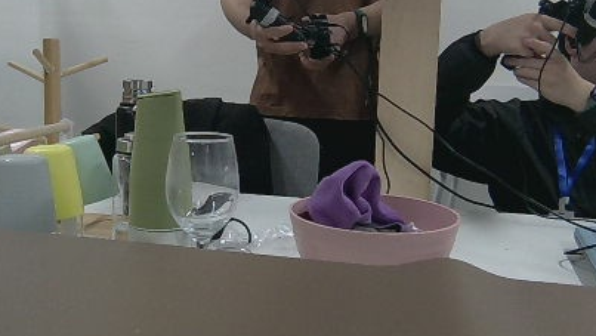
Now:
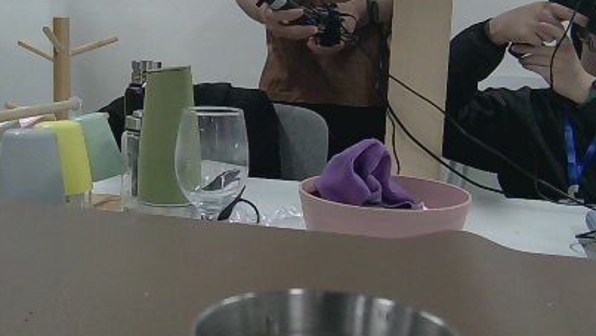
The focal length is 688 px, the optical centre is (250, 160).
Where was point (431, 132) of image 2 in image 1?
[420, 148]
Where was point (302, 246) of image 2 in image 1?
[291, 281]
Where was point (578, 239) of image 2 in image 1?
[567, 255]
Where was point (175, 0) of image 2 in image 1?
[165, 12]
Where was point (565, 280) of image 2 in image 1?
[551, 310]
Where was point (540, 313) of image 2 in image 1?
out of view
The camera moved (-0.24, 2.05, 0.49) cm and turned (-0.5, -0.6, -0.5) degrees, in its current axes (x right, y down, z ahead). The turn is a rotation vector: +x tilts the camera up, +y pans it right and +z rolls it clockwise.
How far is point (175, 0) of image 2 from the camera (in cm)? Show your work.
In image 1: (165, 12)
Lens distortion: small
With the camera's turn undone = (165, 12) rotated by (0.5, 0.6, 0.5) degrees = (173, 5)
Shift in y = 5 - 0 = 5 px, too small to triangulate
Depth ≈ 261.6 cm
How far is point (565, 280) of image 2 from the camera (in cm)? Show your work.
In image 1: (551, 310)
Lens distortion: small
With the camera's turn undone = (551, 310) rotated by (0.5, 0.6, 0.5) degrees = (558, 307)
Shift in y = 307 - 280 = 27 px
Pixels from centre = 307 - 160 = 147 px
Depth = (focal length * move down - pixels from centre * move ahead) / shift = (688 * 2.05 - 147 * 0.49) / 27 = (1410.4 - 72.03) / 27 = 1338.37 / 27 = 49.6 cm
